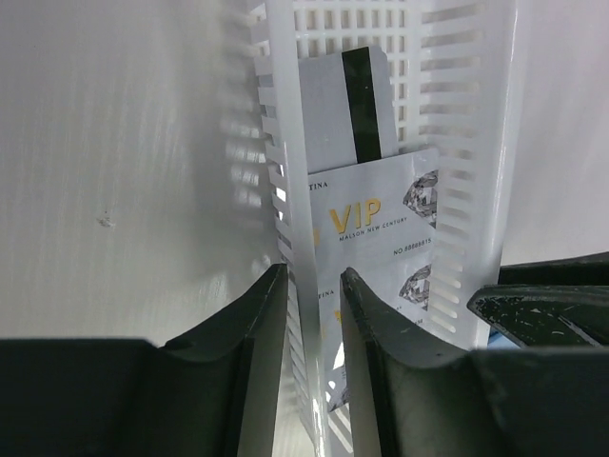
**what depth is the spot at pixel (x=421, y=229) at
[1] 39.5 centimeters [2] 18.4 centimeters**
2

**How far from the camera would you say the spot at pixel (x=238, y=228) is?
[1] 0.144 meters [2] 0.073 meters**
1

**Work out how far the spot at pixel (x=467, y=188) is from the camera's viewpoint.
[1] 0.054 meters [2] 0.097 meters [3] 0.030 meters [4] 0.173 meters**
4

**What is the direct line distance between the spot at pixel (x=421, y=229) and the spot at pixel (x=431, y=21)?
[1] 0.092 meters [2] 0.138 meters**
1

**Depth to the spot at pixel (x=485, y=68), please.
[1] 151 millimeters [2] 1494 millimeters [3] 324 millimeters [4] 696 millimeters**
1

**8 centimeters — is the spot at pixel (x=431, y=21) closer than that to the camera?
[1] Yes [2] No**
2

